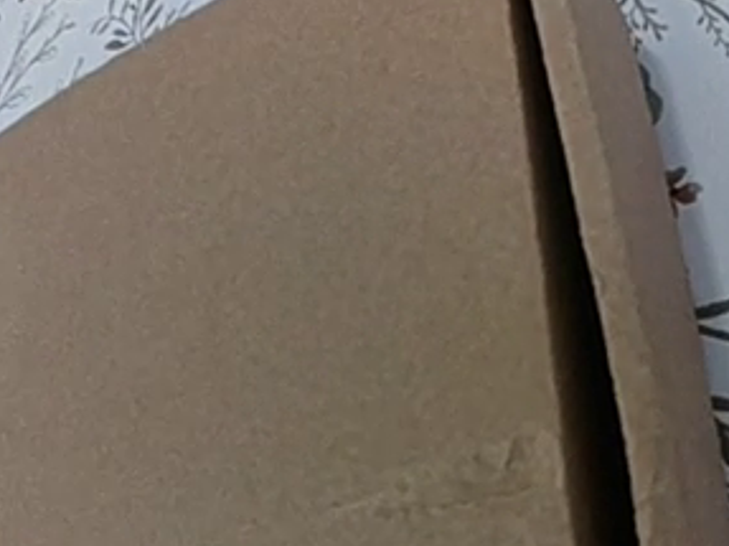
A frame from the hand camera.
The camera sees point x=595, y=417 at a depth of 4.2 in.
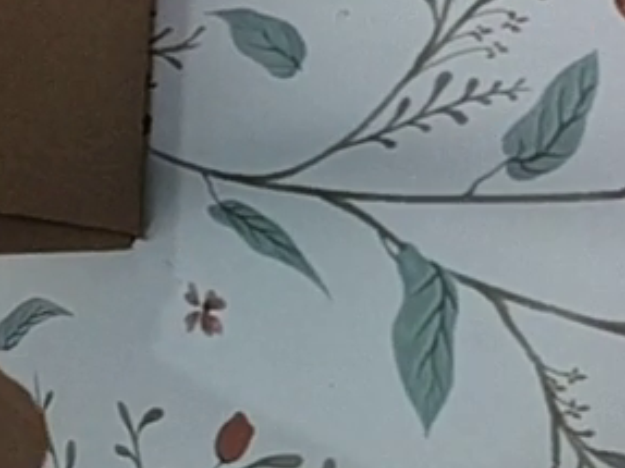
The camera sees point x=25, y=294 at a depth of 6.8 in.
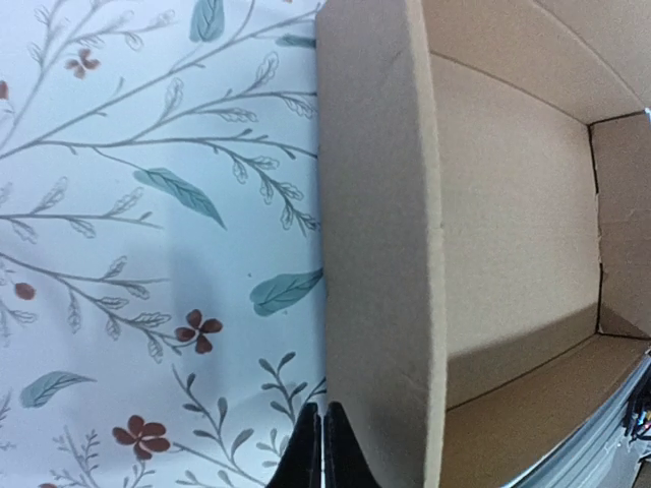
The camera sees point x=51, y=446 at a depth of 3.2 in.
